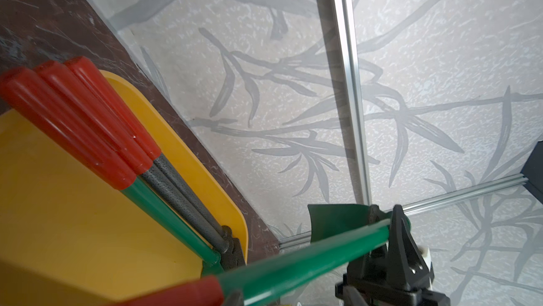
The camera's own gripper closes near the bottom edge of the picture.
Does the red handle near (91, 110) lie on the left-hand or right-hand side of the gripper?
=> left
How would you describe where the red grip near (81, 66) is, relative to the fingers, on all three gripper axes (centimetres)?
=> 19.1 to the left, then 8.9 up, then 14.8 forward
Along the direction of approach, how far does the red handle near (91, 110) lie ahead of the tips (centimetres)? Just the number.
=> 13.5
